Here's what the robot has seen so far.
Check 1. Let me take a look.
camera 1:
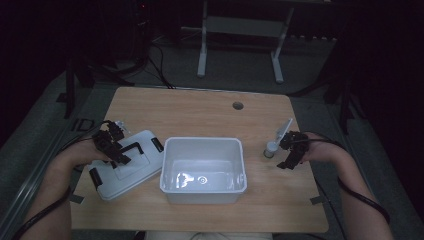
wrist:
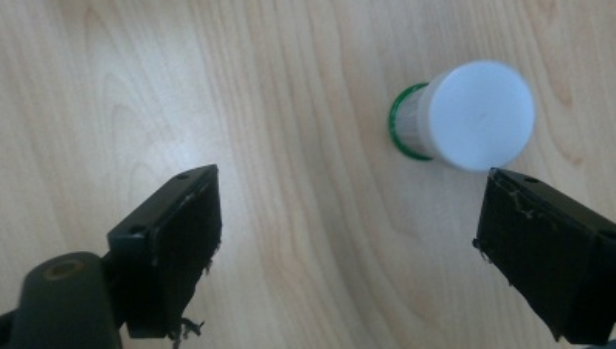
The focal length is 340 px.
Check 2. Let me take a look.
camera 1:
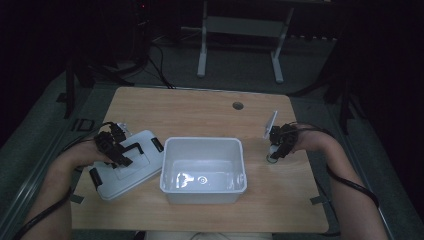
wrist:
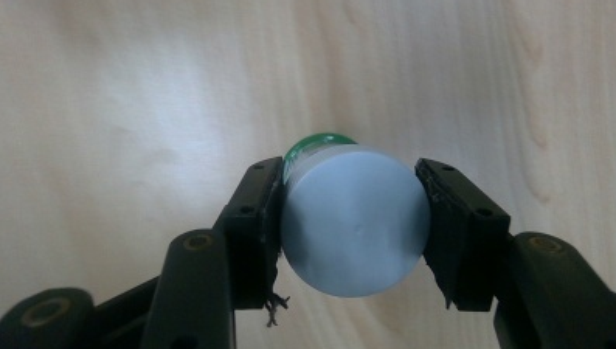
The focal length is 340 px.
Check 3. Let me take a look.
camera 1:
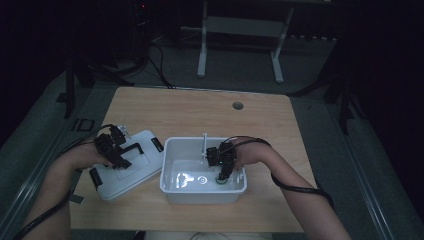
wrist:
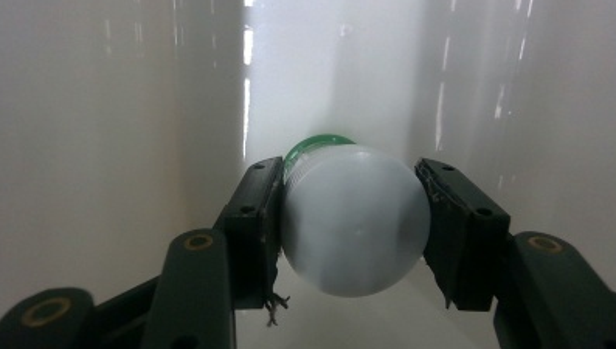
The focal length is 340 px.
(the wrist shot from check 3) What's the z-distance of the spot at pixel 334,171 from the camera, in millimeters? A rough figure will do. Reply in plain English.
It's 84 mm away.
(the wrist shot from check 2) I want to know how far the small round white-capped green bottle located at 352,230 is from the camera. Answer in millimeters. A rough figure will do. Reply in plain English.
Depth: 85 mm.
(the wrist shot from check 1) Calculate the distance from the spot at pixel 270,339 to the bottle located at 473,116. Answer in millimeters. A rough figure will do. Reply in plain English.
approx 149 mm
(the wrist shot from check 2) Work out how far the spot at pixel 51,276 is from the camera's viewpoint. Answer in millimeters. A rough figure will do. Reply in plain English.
193 mm, roughly.
